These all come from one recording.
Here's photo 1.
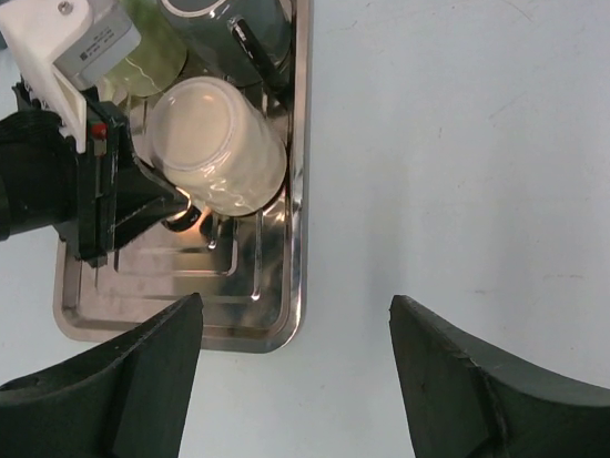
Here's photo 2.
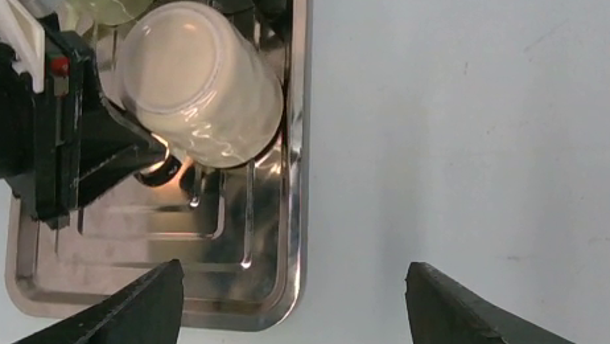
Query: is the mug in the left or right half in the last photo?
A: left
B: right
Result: A
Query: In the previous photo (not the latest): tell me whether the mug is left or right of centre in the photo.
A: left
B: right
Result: A
